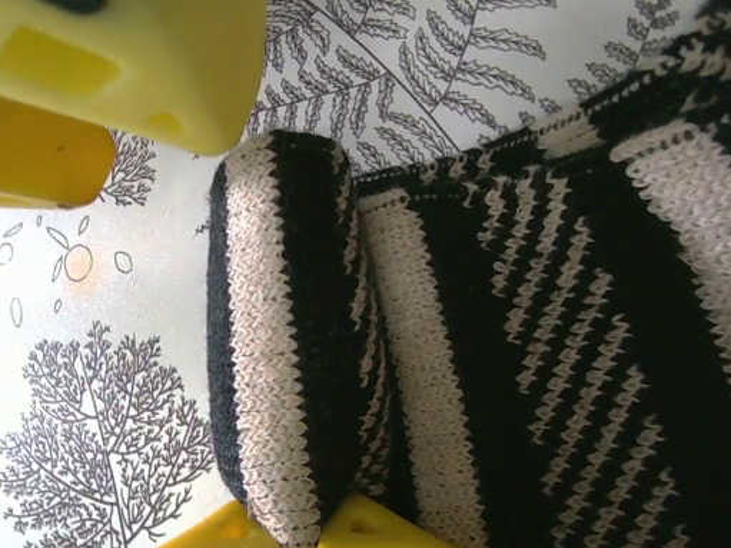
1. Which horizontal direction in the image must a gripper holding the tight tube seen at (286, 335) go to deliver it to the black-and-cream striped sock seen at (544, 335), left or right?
Right.
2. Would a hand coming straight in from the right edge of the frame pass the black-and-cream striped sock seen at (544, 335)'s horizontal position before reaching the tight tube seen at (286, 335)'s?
Yes.
